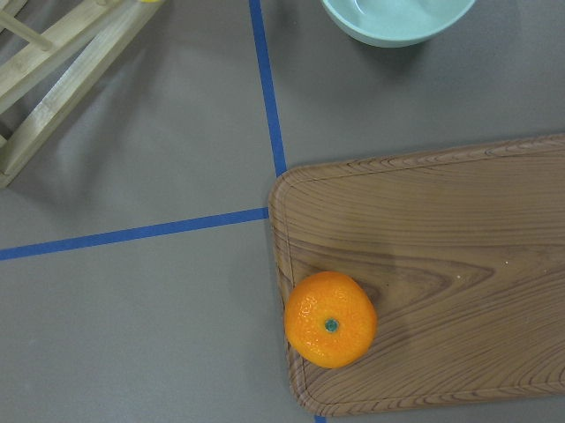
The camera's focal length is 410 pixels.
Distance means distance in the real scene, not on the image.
How far is pixel (19, 244) to pixel (123, 292)? Use a full sentence.
A straight line from pixel (19, 244) to pixel (123, 292) would be 105mm long.
Quick sanity check: pixel (199, 389) more than 200mm out from the camera? (yes/no)
Yes.
Let me check the distance from pixel (442, 362) to pixel (173, 246). Tell me briefly.
The real-world distance between pixel (442, 362) and pixel (173, 246) is approximately 250mm.
What's the range from the camera to pixel (442, 362)? Tell me briefly.
Measured from the camera, pixel (442, 362) is 342mm away.
